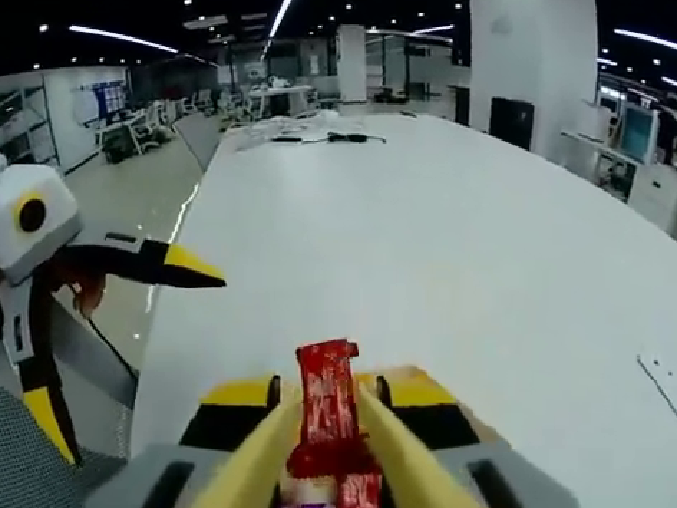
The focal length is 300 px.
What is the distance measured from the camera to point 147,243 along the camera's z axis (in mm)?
194

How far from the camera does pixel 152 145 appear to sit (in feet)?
14.995

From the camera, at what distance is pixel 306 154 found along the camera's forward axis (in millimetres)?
889

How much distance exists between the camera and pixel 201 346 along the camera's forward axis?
0.977 ft

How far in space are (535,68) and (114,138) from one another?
6.144 metres

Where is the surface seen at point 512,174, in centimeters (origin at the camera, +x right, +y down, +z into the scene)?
(50.4, -22.5, 74.7)

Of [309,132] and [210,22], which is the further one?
[210,22]

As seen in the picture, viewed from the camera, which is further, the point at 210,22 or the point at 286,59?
the point at 286,59

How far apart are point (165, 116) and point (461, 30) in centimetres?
545.8

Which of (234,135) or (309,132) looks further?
(234,135)

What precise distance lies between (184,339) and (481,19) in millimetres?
3537

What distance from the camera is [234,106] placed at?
5.204 metres

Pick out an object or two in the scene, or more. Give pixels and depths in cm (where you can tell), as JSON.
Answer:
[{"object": "cable", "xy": [299, 139]}, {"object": "container", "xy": [462, 411], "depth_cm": 8.0}, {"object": "bar", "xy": [327, 385], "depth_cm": 12.9}]

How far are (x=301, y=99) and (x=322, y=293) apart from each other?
17.040 ft

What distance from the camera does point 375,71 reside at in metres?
5.495

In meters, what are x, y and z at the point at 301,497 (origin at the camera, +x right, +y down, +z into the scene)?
(-0.024, 0.171, 0.160)

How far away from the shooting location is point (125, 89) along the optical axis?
493.2 centimetres

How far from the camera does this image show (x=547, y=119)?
6.620 ft
